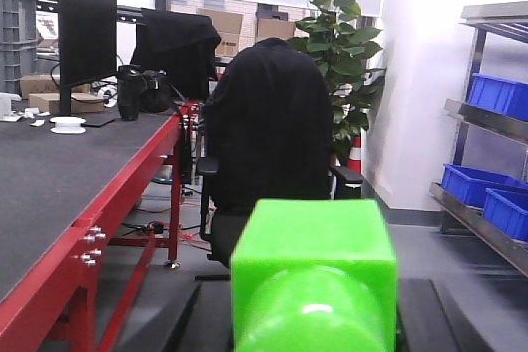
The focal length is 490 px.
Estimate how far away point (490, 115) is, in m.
2.440
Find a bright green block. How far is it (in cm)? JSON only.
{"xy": [314, 261], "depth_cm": 8.9}
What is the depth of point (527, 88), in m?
2.270
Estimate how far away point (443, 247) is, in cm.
287.1
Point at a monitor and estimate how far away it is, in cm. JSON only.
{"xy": [85, 11], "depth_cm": 162.2}
